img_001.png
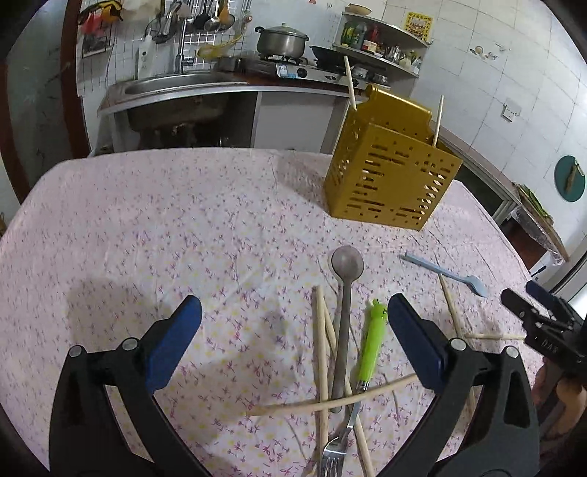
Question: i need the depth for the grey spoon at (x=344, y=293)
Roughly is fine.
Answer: about 205 mm

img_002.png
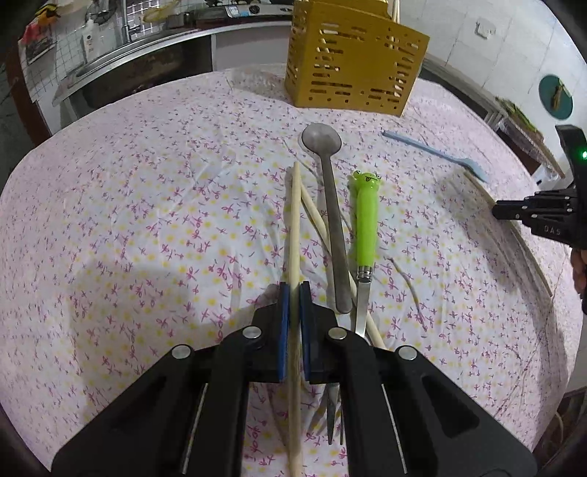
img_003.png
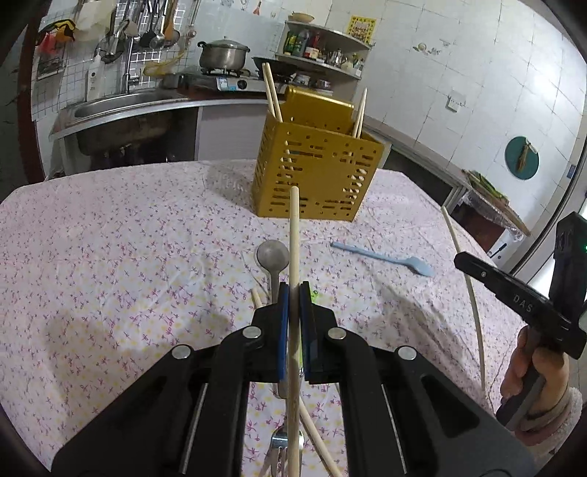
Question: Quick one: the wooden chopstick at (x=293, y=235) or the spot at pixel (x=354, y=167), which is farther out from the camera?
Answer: the spot at pixel (x=354, y=167)

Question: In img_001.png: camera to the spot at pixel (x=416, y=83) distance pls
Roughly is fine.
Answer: about 1372 mm

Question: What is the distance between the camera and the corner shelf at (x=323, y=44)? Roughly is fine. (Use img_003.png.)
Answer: about 1356 mm

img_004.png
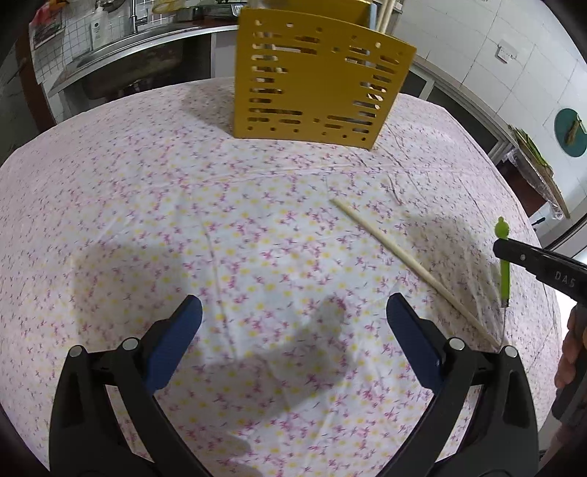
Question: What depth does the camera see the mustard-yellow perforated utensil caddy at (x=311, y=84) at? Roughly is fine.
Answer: about 161 mm

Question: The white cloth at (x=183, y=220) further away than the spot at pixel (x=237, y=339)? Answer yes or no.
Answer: yes

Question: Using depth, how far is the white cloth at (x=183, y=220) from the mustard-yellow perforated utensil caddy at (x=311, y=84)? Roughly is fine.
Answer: about 149 mm

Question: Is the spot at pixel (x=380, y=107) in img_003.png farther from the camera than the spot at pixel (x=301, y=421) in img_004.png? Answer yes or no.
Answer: yes

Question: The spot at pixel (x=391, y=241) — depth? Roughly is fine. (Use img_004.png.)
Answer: about 166 mm

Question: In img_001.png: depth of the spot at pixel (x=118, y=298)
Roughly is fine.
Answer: about 149 mm

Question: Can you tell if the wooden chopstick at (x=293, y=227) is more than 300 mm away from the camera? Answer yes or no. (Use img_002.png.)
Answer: no

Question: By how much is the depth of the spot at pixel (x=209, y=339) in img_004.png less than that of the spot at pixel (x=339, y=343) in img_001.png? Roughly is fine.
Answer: 56 mm

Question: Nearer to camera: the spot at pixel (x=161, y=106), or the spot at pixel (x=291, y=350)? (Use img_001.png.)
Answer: the spot at pixel (x=291, y=350)

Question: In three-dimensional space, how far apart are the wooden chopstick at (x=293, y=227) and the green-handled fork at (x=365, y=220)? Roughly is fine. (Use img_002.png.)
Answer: about 47 mm

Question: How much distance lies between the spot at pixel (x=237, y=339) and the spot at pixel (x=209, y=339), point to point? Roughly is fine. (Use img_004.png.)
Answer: about 16 mm

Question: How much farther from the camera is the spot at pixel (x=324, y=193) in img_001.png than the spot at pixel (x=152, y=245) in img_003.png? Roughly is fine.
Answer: 104 mm

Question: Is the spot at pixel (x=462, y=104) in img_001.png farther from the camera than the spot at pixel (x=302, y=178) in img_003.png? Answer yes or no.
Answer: yes

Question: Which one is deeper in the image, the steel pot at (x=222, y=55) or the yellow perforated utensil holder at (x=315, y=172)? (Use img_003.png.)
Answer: the steel pot

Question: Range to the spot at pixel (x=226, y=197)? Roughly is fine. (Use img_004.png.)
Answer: about 163 mm

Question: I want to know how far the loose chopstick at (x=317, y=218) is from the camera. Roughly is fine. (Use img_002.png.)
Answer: about 146 mm

